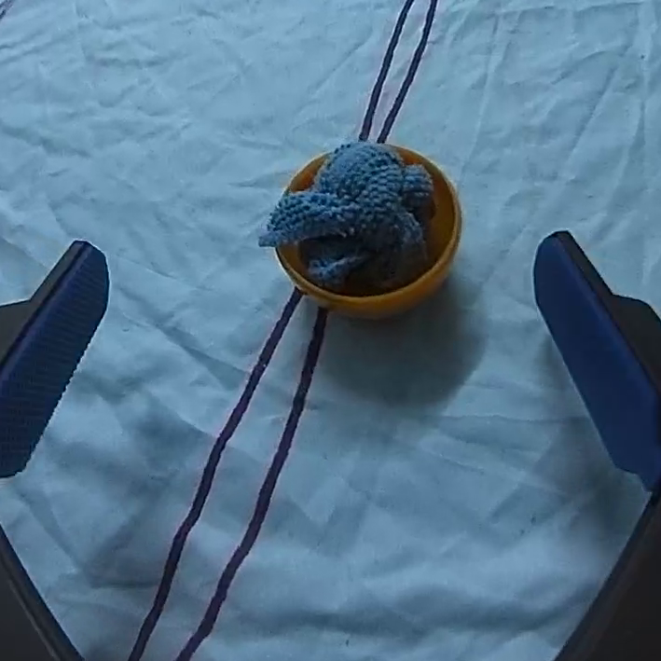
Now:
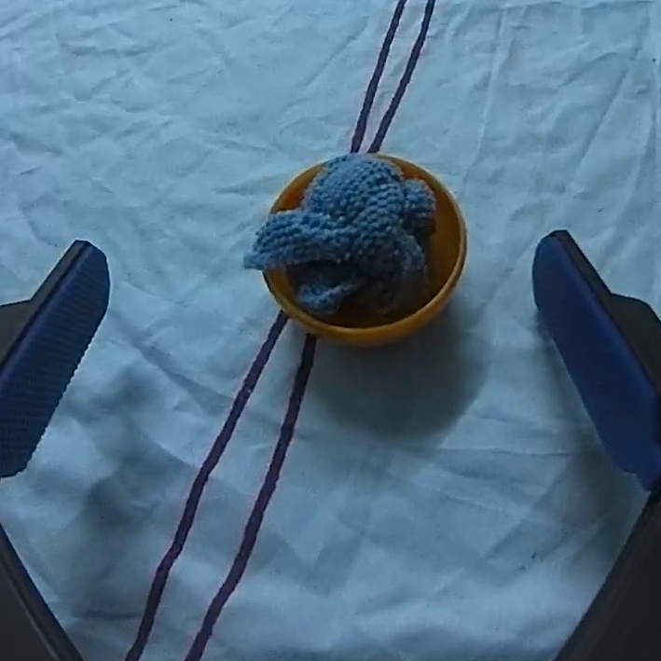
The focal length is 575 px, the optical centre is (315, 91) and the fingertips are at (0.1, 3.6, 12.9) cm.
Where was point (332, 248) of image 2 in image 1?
[338, 223]
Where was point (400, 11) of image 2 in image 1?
[403, 19]
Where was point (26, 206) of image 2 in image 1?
[54, 204]
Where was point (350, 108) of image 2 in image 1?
[357, 108]
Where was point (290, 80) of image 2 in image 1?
[301, 85]
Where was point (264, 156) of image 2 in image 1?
[277, 153]
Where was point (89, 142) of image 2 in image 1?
[114, 144]
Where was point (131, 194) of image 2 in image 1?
[154, 190]
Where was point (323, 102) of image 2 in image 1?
[331, 103]
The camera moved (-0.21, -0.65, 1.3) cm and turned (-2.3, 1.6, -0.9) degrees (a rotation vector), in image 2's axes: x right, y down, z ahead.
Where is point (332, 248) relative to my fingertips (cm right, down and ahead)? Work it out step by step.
In image 1: (338, 223)
Lens distortion: small
With the camera's turn undone = (338, 223) rotated by (2.3, -1.6, 0.9) degrees = (320, 199)
Shift in y = 199 - 248 = -49 px
Pixels from centre = 199 - 91 = 108 px
Depth = (focal length · move down - pixels from centre · move ahead) / shift = (575 · (-0.65) - 108 · 1.3) / (-49) = (-373.75 - 140.4) / (-49) = -514.15 / (-49) = 10.5 cm
Right of the camera = (x - centre x) · depth / focal length = (332 - 315) · 10.5 / 575 = 0.3 cm
Down from the camera = (y - centre y) · depth / focal length = (248 - 91) · 10.5 / 575 = 2.9 cm
Offset = (right, down, depth) - fingertips = (0.3, 2.9, 10.5) - (0.1, 3.6, 12.9) = (0.2, -0.7, -2.4) cm
Between the fingers? maybe
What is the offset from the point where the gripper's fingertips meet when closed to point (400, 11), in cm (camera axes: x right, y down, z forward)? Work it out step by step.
In image 1: (403, 19)
Lens distortion: small
With the camera's turn undone = (403, 19) rotated by (2.3, -1.6, 0.9) degrees = (388, -3)
Shift in y = -3 - 11 = -14 px
Pixels from centre = -3 - 91 = -94 px
Depth = (focal length · move down - pixels from centre · move ahead) / shift = (575 · (-0.65) - (-94) · 1.3) / (-14) = (-373.75 - (-122.2)) / (-14) = -251.55 / (-14) = 18.0 cm
Right of the camera = (x - centre x) · depth / focal length = (400 - 315) · 18.0 / 575 = 2.7 cm
Down from the camera = (y - centre y) · depth / focal length = (11 - 91) · 18.0 / 575 = -2.5 cm
Offset = (right, down, depth) - fingertips = (2.7, -2.5, 18.0) - (0.1, 3.6, 12.9) = (2.6, -6.1, 5.1) cm
Between the fingers? no
